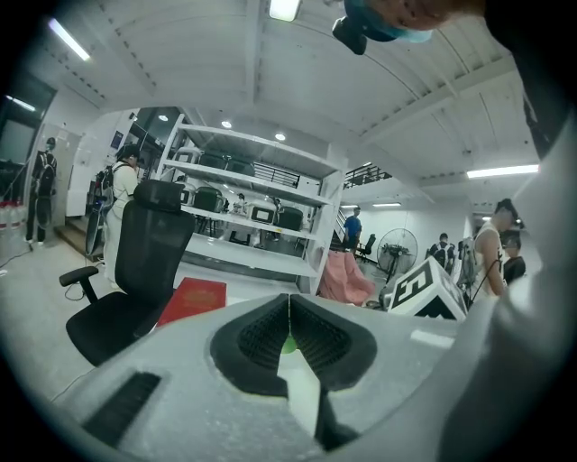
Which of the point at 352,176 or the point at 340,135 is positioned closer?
the point at 340,135

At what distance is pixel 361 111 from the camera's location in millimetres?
1497

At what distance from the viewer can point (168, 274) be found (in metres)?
0.542

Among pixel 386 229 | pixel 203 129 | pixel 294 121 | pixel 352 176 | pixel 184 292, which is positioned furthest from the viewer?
pixel 352 176

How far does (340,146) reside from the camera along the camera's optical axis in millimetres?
2044

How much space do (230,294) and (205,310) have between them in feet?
4.346

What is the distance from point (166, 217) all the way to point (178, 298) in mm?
503

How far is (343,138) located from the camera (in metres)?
2.022

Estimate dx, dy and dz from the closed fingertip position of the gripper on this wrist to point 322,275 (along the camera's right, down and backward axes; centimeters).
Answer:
(44.7, 59.5, -164.0)

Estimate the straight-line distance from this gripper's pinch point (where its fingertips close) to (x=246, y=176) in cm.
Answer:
131.8

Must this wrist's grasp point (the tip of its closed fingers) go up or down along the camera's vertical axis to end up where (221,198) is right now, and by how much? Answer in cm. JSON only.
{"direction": "up", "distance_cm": 37.6}

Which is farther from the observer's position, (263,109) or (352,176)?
(352,176)

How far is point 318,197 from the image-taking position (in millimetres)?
1432

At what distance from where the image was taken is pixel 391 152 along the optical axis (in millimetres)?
2146

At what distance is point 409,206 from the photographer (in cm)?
370.4

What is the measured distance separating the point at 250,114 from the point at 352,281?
3039 mm

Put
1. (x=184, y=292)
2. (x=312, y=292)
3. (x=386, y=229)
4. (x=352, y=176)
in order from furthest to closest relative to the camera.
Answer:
(x=352, y=176) > (x=386, y=229) > (x=312, y=292) > (x=184, y=292)

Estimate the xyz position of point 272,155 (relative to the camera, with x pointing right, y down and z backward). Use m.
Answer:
(-0.194, -0.886, -1.555)

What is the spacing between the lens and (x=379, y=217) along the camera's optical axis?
16.070 ft

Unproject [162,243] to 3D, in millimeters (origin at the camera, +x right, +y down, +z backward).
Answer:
(-659, 82, -562)

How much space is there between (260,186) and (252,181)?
0.286 m

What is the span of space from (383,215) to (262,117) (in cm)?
521.0

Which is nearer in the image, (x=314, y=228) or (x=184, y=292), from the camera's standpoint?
(x=184, y=292)

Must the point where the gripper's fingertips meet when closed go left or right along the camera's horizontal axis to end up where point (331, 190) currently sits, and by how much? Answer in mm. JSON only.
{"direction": "right", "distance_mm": 572}

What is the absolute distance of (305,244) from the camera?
6.824 feet

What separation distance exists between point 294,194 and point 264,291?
1.289 metres

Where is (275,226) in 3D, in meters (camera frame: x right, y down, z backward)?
(-0.133, -0.007, -1.370)
